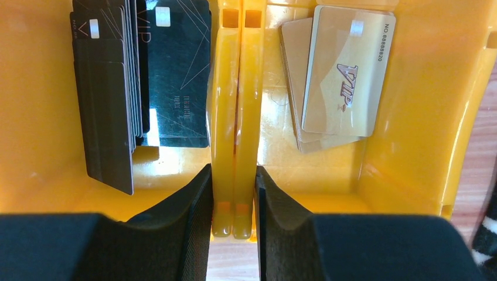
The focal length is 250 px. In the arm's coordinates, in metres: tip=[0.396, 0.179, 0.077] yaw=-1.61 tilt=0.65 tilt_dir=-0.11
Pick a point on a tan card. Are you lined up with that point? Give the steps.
Tan card: at (353, 31)
Spot straight below the gripper: (236, 172)
Gap right in the image ≈ 0.089 m
Gap up in the image ≈ 0.089 m
Image right, in the arm's axes = (cos(yaw), sin(yaw)) = (cos(-1.61), sin(-1.61)) = (-0.039, -0.999)
Image up, in the arm's axes = (-sin(yaw), cos(yaw)) = (0.999, -0.039)
Move = gap right × image right + gap up × image up = 0.089 × (-0.039, -0.999) + 0.089 × (0.999, -0.039) = (0.085, -0.092) m
New position = tip + move = (0.396, 0.179) + (0.085, -0.092) = (0.481, 0.087) m
Length of the move = √(0.085² + (-0.092)²) = 0.125 m
Lined up (within 0.02 m)? 0.125 ≥ 0.02, so no
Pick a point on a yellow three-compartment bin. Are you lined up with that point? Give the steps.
Yellow three-compartment bin: at (390, 172)
Spot straight below the gripper: (236, 172)
Gap right in the image ≈ 0.115 m
Gap up in the image ≈ -0.013 m
Image right, in the arm's axes = (cos(yaw), sin(yaw)) = (cos(-1.61), sin(-1.61)) = (-0.039, -0.999)
Image up, in the arm's axes = (-sin(yaw), cos(yaw)) = (0.999, -0.039)
Move = gap right × image right + gap up × image up = 0.115 × (-0.039, -0.999) + (-0.013) × (0.999, -0.039) = (-0.017, -0.114) m
New position = tip + move = (0.396, 0.179) + (-0.017, -0.114) = (0.379, 0.065) m
Length of the move = √((-0.017)² + (-0.114)²) = 0.115 m
Lined up (within 0.02 m)? 0.115 ≥ 0.02, so no
